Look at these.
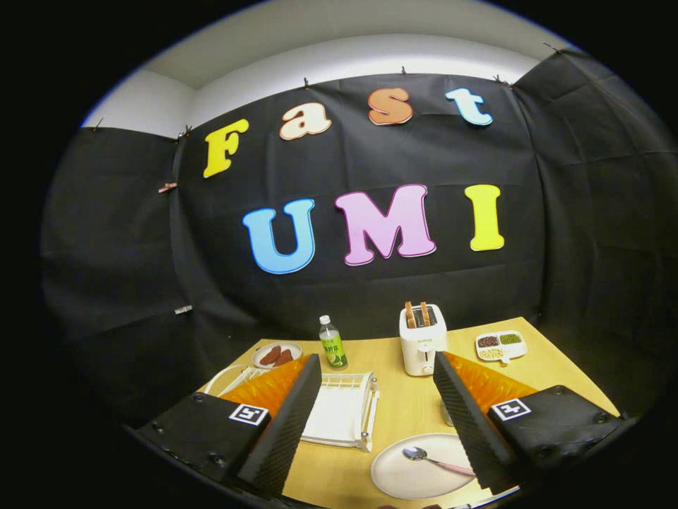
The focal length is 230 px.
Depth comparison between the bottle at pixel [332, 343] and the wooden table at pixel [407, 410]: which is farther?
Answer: The bottle is the farther one.
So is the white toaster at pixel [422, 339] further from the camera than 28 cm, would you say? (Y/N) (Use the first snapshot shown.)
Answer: Y
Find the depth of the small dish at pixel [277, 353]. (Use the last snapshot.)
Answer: The camera is 77.4 cm from the small dish at pixel [277, 353].
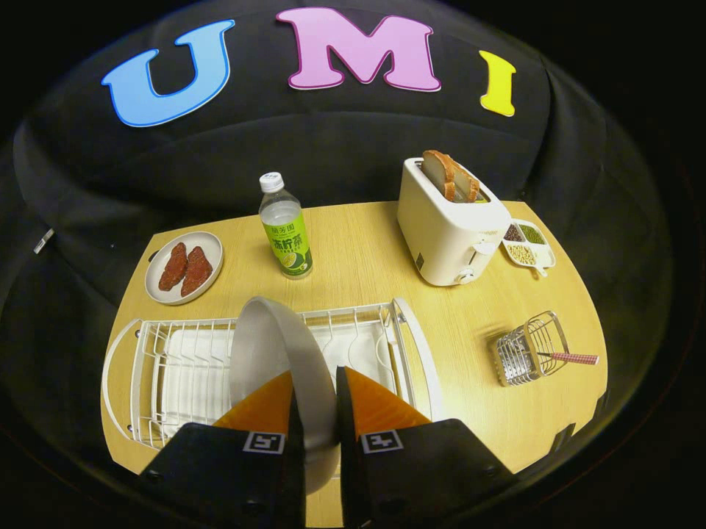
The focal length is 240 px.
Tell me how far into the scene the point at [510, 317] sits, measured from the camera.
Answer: That's 36.4 cm.
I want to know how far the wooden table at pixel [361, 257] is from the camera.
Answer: It's roughly 46.4 cm from the lens.
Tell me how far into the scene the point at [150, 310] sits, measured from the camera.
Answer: Close to 36.3 cm.
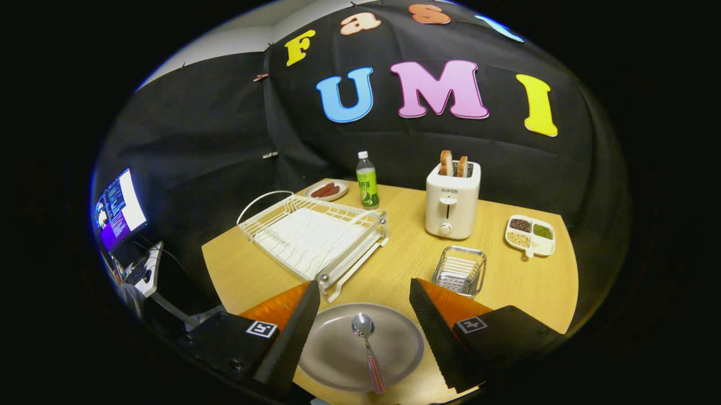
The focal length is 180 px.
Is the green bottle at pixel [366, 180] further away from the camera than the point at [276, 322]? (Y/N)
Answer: Y
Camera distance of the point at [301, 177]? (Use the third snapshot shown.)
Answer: Roughly 114.6 cm from the viewpoint.
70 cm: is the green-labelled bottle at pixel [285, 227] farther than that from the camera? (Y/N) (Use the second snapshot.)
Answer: N
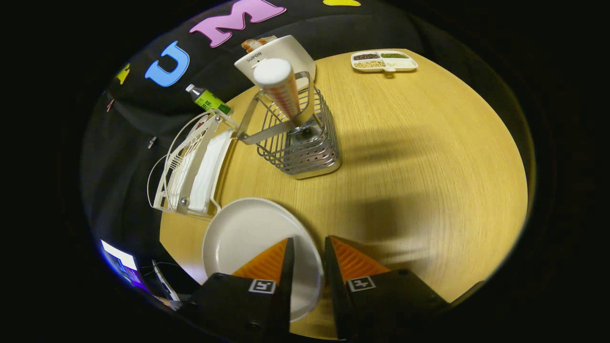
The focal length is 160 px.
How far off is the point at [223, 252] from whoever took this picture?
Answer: It's 19.5 cm away.
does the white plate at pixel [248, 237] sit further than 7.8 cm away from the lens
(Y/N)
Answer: Y
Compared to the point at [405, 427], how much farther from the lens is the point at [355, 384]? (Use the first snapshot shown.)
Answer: I'd say 19.9 cm.
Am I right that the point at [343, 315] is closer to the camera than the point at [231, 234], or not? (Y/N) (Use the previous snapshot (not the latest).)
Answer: Y
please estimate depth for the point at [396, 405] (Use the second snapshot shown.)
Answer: Close to 9.0 cm.
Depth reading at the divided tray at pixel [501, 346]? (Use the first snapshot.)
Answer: About 51.4 cm from the camera.
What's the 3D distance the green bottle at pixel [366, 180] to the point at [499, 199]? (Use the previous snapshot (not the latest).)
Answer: Roughly 55.1 cm.
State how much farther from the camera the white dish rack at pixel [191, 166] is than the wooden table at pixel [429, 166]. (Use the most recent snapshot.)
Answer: 7.6 cm behind.
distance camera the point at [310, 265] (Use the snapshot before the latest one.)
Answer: Approximately 40.6 cm.
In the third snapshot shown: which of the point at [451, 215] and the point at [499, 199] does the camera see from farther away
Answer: The point at [499, 199] is further.
